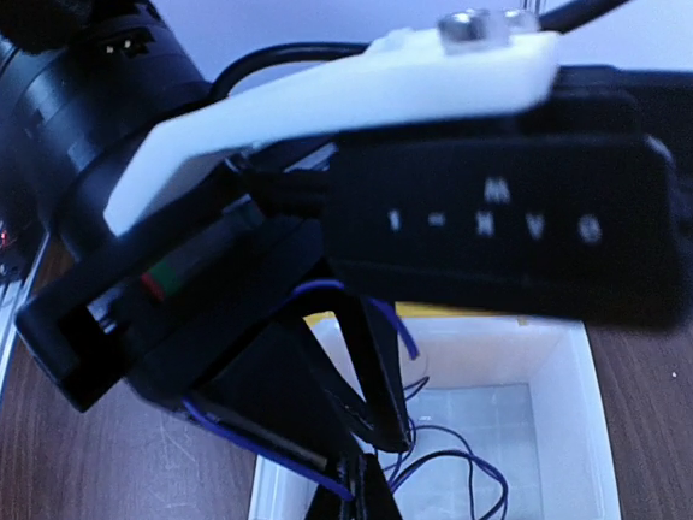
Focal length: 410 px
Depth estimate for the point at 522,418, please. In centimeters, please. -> 23.6 centimeters
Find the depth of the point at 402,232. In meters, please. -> 0.043 meters
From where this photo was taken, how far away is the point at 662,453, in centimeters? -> 20.1 centimeters
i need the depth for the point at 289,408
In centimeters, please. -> 8.1 centimeters
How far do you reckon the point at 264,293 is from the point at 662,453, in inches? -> 11.5 inches
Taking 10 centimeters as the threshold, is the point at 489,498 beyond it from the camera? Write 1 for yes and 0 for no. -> 1
